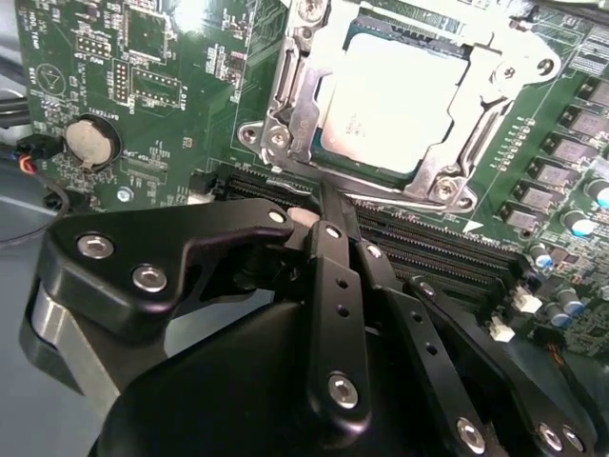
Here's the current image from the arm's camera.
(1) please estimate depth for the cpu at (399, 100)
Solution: 13.4 centimetres
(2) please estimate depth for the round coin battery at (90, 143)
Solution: 16.1 centimetres
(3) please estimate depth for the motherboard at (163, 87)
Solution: 15.1 centimetres
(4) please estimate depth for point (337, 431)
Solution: 5.9 centimetres
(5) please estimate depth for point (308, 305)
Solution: 8.3 centimetres
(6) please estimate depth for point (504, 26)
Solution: 12.3 centimetres
